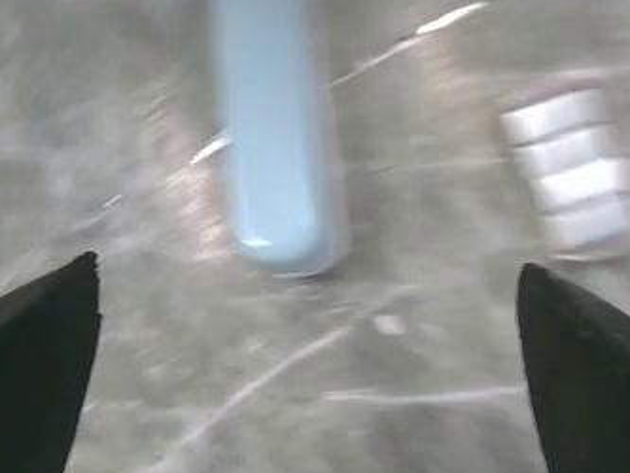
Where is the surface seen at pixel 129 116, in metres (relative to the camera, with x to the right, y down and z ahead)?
(-0.069, -0.045, 0.279)

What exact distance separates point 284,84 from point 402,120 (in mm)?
53

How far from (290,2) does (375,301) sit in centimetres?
10.5

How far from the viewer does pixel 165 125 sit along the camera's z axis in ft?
0.907

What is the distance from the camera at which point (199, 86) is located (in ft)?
0.903

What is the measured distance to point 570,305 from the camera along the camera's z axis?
0.391ft

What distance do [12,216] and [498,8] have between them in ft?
0.642

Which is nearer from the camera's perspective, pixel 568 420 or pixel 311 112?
pixel 568 420

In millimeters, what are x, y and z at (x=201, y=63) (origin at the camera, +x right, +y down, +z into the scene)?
(-42, -65, 276)

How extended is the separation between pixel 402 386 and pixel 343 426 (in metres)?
0.024

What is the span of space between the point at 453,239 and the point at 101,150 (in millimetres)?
134

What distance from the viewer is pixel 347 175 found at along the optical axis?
0.264 m

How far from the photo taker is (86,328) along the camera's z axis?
144 millimetres

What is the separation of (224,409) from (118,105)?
0.390 feet

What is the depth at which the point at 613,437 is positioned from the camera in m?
0.099

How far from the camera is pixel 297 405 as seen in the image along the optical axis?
0.262 meters

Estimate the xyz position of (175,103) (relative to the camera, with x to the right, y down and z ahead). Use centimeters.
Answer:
(-5.2, -5.0, 27.6)

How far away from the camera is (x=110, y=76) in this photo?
281 millimetres

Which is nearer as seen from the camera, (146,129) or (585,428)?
(585,428)

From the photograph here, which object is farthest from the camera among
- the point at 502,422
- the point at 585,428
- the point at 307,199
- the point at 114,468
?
the point at 114,468

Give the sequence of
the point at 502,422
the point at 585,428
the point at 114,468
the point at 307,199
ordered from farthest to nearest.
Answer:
1. the point at 114,468
2. the point at 502,422
3. the point at 307,199
4. the point at 585,428

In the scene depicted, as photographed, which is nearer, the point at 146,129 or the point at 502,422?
the point at 502,422

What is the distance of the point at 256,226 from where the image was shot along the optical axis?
0.220m
